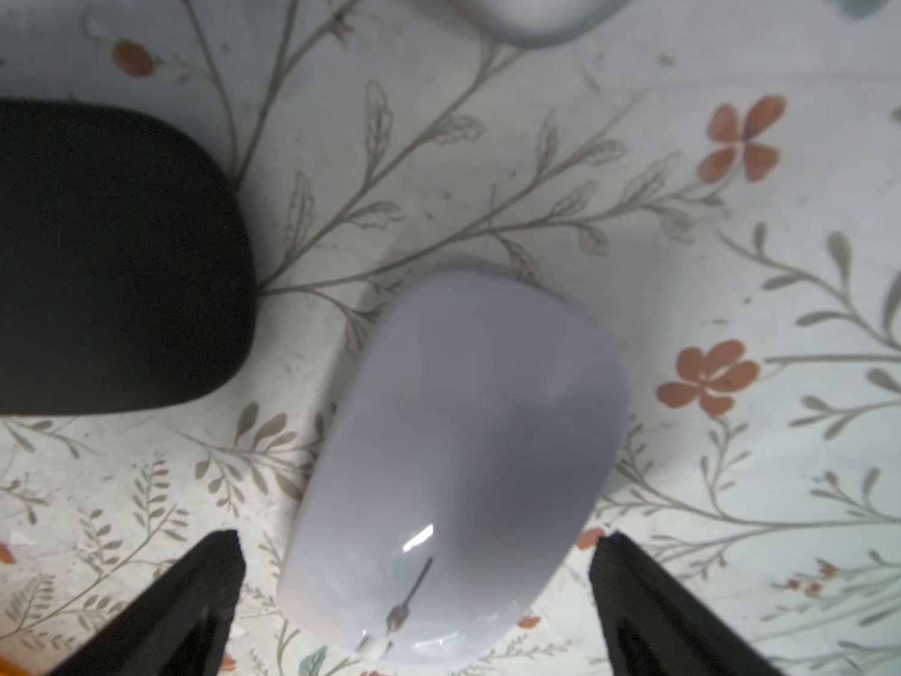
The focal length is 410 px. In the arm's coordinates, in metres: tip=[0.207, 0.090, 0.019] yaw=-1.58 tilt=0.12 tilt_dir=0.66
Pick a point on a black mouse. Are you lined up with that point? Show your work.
Black mouse: at (59, 289)
Going straight down, the gripper lands at: (424, 550)
Offset right in the image ≈ -0.072 m
Offset up in the image ≈ 0.058 m
Image right, in the arm's axes = (cos(yaw), sin(yaw)) = (cos(-1.58), sin(-1.58)) = (-0.009, -1.000)
Image up, in the arm's axes = (-sin(yaw), cos(yaw)) = (1.000, -0.009)
Move = offset right * image right + offset up * image up = -0.072 * (-0.009, -1.000) + 0.058 * (1.000, -0.009) = (0.059, 0.071) m
Goal = tip + move = (0.207, 0.090) + (0.059, 0.071) = (0.266, 0.161) m
Length of the move = sqrt(0.059^2 + 0.071^2) = 0.092 m
Lined up (within 0.02 m)? 0.092 >= 0.02, so no
